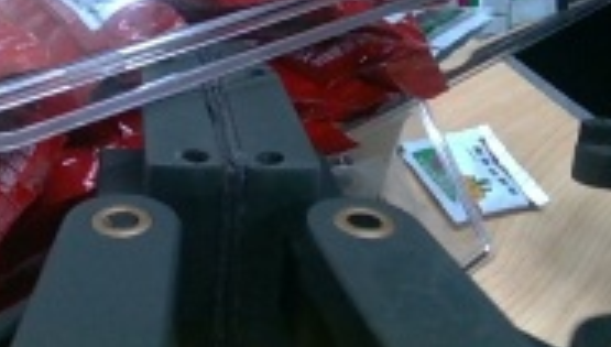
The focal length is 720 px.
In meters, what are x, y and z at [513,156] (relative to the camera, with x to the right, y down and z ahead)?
(0.143, -0.013, 0.549)

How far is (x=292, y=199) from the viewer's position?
0.090 m

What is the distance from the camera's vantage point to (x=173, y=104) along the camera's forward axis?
0.331 ft

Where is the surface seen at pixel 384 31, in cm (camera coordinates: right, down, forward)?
(1.7, -3.3, 16.9)

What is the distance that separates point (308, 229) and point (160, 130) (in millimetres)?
27

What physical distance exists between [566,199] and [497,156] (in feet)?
0.177

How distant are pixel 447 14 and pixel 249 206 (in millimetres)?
169

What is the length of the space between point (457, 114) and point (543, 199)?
8.4 centimetres

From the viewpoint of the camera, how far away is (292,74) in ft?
0.501

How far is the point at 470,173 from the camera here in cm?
50.8

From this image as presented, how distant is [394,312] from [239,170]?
2.9 cm

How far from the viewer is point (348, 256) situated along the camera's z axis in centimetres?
7.5

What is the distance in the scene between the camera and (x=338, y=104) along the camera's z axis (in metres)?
0.170

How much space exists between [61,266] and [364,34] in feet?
0.365

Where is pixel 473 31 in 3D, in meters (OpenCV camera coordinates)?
(0.052, -0.045, 0.239)

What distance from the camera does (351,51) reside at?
0.163 metres

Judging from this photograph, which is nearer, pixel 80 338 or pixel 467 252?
pixel 80 338

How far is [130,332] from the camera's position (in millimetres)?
60

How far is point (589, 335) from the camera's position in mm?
68
